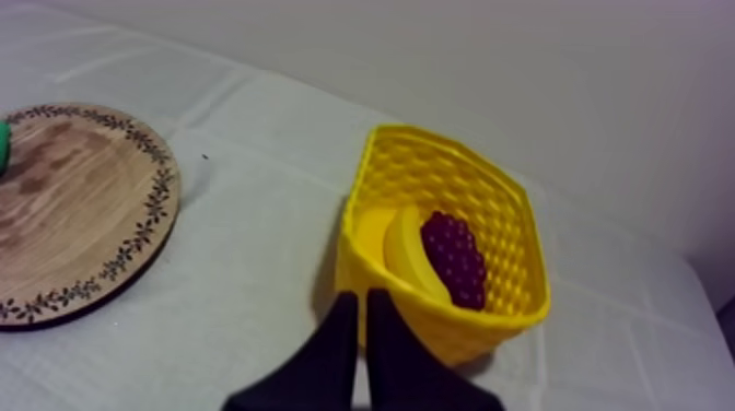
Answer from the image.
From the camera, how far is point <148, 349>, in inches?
Roughly 10.7 inches from the viewpoint.
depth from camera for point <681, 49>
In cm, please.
It's about 52.6 centimetres away.
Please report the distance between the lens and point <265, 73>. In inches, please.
About 24.6 inches.
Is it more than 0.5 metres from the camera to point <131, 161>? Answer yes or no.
no
